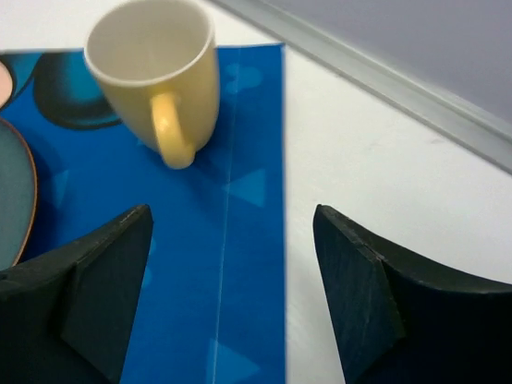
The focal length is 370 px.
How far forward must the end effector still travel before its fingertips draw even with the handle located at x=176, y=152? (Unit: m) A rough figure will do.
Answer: About 0.06 m
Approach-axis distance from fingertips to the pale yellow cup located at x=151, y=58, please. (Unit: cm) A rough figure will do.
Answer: About 14 cm
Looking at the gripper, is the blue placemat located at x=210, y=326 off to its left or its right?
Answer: Left
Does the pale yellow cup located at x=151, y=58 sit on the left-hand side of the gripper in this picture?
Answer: Yes
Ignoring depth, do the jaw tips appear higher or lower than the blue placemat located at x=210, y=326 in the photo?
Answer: Higher
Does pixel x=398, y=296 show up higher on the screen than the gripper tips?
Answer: No
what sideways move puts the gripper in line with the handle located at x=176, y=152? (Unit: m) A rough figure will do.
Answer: Left by 0.03 m
